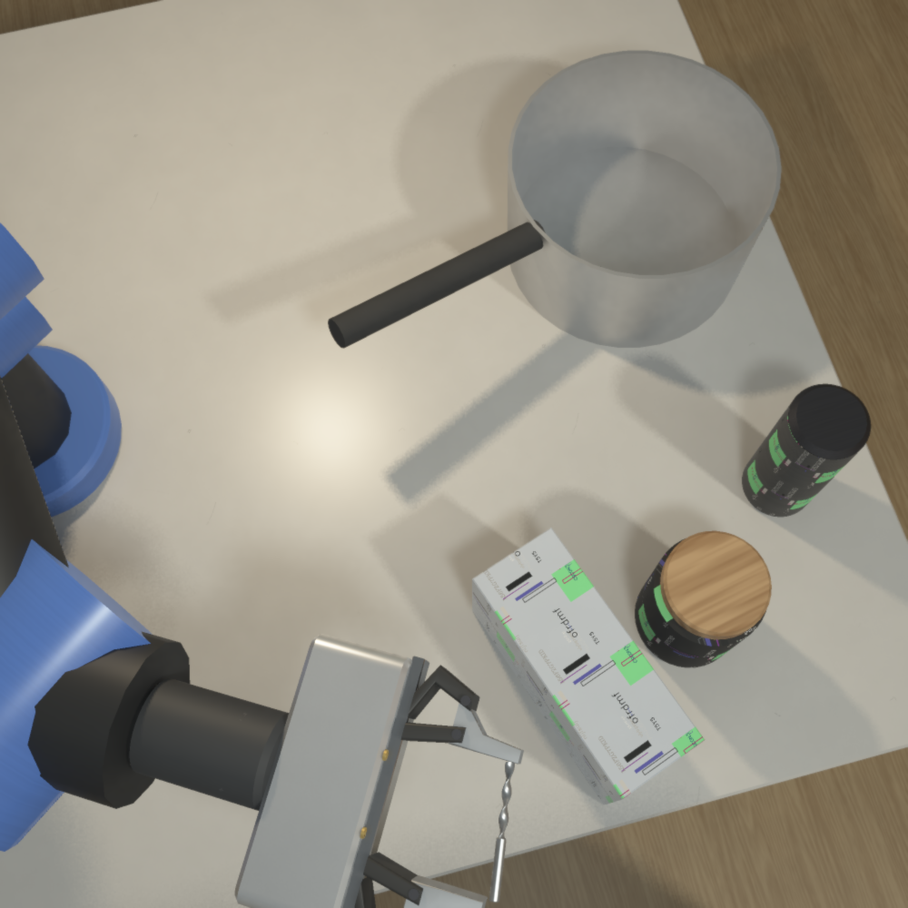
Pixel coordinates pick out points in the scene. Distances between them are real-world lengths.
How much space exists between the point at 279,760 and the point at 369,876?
0.06m

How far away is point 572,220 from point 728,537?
1.103ft

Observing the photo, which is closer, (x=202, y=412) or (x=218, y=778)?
(x=218, y=778)

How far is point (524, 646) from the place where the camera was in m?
0.67

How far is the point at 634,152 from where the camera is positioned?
0.91 meters

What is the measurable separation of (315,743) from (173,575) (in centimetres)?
35.0

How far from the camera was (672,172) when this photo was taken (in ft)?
2.95

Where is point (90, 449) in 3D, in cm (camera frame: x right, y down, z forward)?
(-27.2, -0.3, 78.5)

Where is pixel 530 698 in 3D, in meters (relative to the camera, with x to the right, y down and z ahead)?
(0.055, 0.175, 0.750)

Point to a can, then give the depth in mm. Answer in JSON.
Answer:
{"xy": [805, 449], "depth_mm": 675}

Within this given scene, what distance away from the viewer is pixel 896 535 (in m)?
0.79

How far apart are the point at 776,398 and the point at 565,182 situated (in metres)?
0.26

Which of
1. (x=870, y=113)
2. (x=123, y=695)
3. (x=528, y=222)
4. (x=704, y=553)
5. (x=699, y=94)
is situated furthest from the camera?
(x=870, y=113)

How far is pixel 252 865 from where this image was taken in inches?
18.09

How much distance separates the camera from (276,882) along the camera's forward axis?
1.497 feet

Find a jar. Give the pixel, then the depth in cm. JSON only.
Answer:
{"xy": [703, 598], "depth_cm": 65.9}

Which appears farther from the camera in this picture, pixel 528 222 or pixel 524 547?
pixel 528 222

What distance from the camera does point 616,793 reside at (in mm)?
639

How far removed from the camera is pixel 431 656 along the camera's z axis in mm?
762
